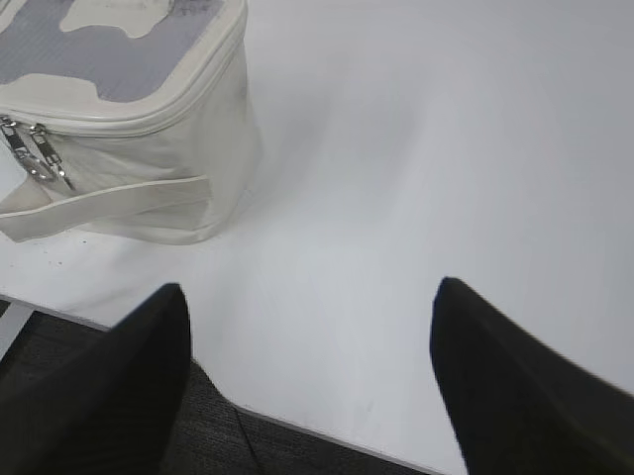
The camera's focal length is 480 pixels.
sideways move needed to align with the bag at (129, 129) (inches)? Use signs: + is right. -4.1
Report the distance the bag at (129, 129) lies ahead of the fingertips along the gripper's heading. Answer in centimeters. 18.0
